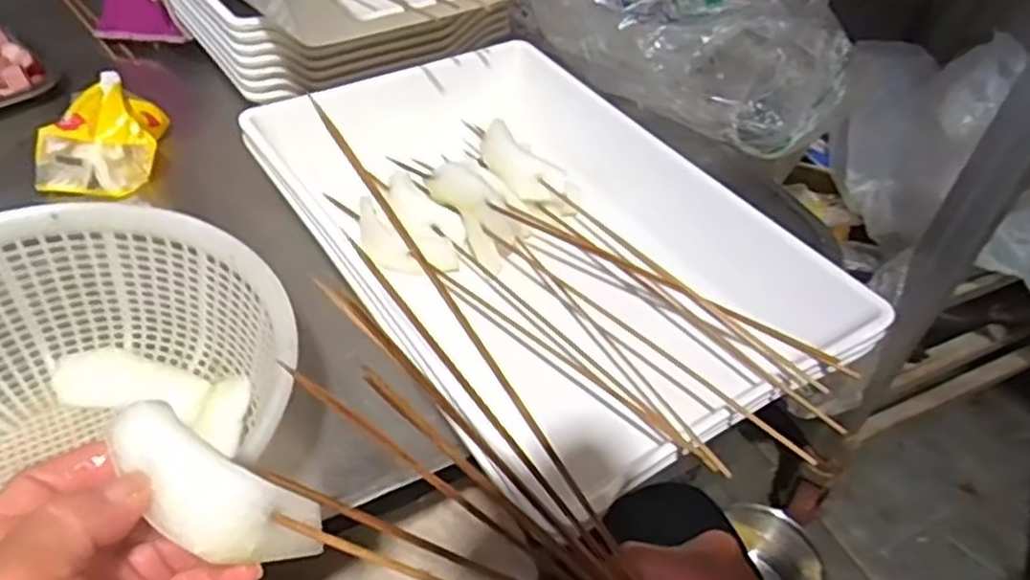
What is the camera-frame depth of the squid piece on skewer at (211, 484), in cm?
26.5
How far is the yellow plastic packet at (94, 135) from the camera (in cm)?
60.6
